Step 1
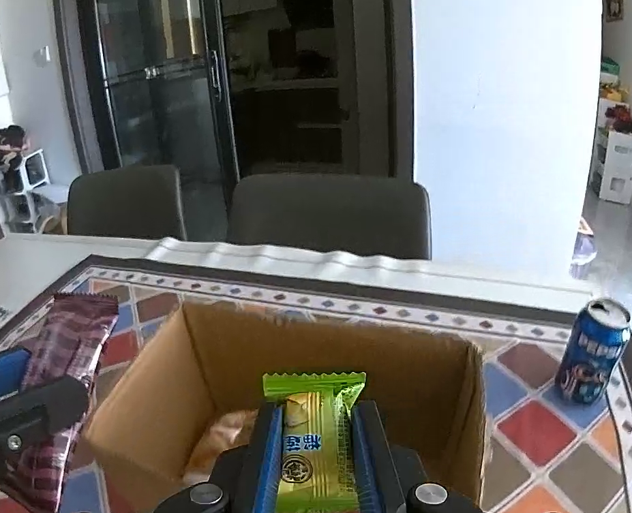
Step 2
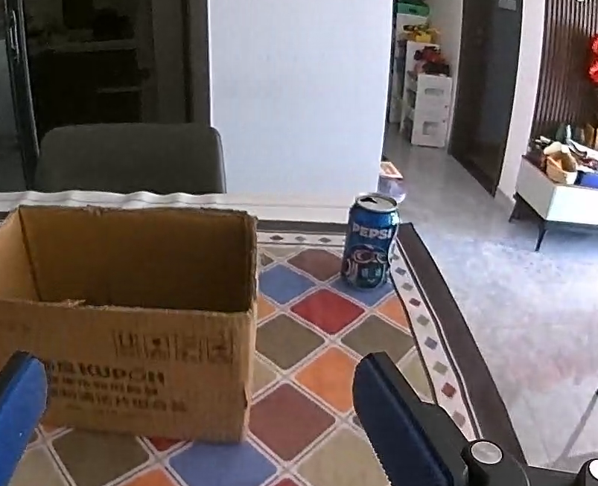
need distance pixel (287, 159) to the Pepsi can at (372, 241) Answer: 108.0 cm
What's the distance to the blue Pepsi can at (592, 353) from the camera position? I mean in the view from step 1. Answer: 34.1 cm
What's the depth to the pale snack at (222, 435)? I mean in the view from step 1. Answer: 32.8 cm
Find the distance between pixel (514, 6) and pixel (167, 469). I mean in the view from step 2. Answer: 326.0 cm
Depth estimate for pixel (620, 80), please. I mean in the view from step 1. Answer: 279.3 cm
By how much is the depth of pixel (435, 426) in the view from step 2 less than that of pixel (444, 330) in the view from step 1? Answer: 42.3 cm
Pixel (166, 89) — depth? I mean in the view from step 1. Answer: 164.5 cm
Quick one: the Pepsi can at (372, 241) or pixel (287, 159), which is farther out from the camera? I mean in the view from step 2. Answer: pixel (287, 159)
